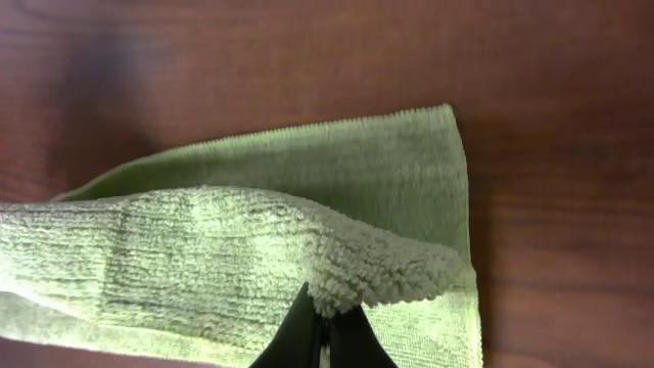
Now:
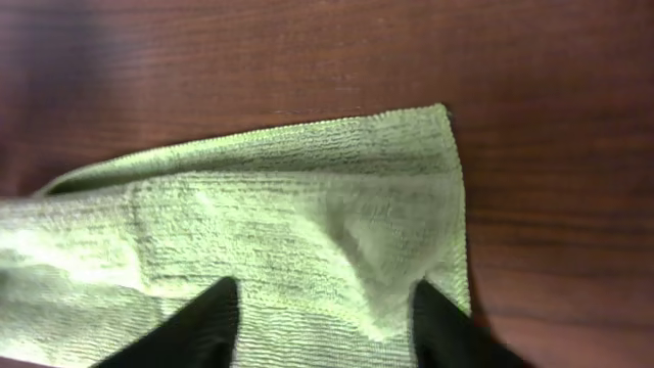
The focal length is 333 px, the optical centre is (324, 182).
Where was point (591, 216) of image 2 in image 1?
[574, 198]
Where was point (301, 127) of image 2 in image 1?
[326, 125]
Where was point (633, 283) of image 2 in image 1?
[608, 253]
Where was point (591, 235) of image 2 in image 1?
[574, 214]
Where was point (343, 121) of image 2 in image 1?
[363, 120]
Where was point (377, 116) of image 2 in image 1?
[393, 115]
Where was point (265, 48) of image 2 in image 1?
[292, 56]
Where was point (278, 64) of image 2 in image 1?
[304, 70]
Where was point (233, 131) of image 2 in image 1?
[264, 128]
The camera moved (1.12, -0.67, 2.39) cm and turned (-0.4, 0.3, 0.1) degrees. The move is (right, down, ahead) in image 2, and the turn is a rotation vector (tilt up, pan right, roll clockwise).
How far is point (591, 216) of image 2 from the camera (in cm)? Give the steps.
Match in image 1: (574, 198)
Lens distortion: small
Corrected for the turn = (574, 198) rotated by (0.4, -0.3, -0.1) degrees = (571, 195)
Shift in y = 195 - 216 = -21 px
Pixels from centre = 195 - 182 = 13 px
Depth = (focal length * move down - pixels from centre * move ahead) / shift = (333 * (-0.67) - 13 * 2.39) / (-21) = (-223.11 - 31.07) / (-21) = -254.18 / (-21) = 12.1 cm
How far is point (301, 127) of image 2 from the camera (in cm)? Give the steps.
Match in image 1: (326, 125)
Lens distortion: small
Corrected for the turn = (326, 125) rotated by (0.4, -0.3, -0.1) degrees = (324, 123)
Shift in x = 324 - 301 = 23 px
Pixels from centre = 324 - 324 = 0 px
Depth = (focal length * move right - pixels from centre * move ahead) / shift = (333 * 1.12 - 0 * 2.39) / 23 = (372.96 - 0) / 23 = 372.96 / 23 = 16.2 cm
